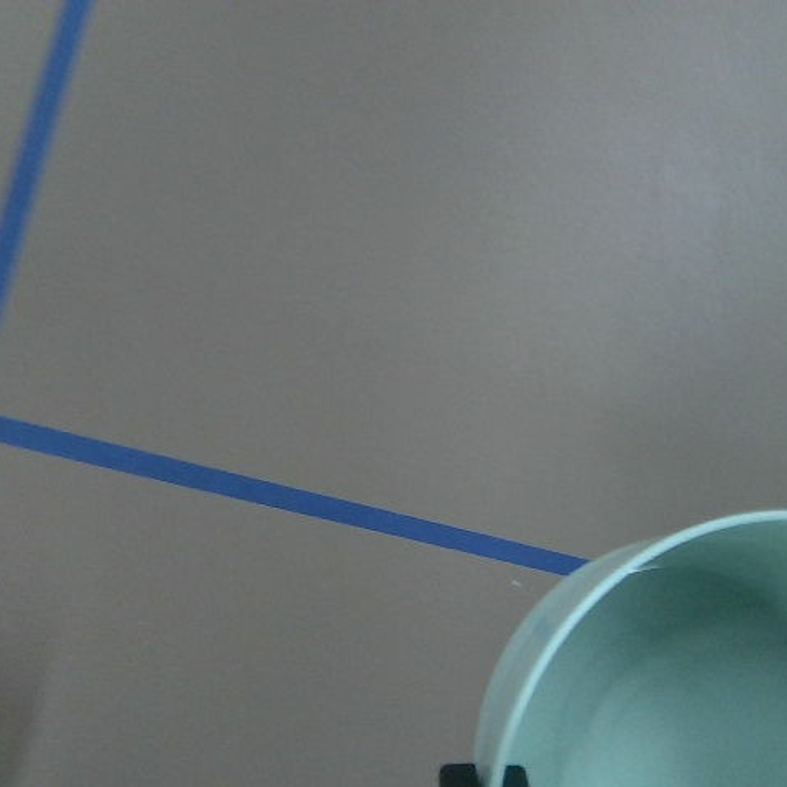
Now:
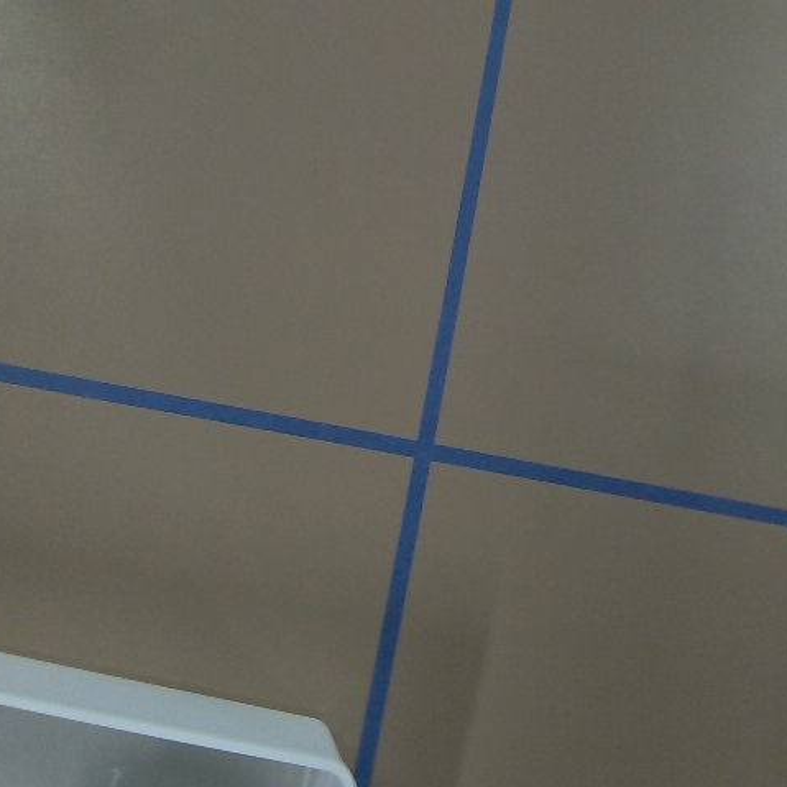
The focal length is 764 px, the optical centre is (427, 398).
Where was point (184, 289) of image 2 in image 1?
out of view
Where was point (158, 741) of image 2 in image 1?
out of view
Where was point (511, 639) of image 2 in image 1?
[59, 699]
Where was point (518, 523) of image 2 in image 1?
[92, 533]
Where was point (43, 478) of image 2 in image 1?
out of view
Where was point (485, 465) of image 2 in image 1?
[52, 447]
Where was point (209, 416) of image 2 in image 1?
out of view
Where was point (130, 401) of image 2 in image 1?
out of view
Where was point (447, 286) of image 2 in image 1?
[28, 181]
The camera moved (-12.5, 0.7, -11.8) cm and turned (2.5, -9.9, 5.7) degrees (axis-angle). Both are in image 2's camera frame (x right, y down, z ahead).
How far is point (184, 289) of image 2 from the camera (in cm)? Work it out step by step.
Match in image 1: out of view, so can't triangulate
Depth ≈ 43.5 cm
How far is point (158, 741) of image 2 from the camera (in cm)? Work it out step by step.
Match in image 1: out of view, so can't triangulate
Depth ≈ 39.8 cm
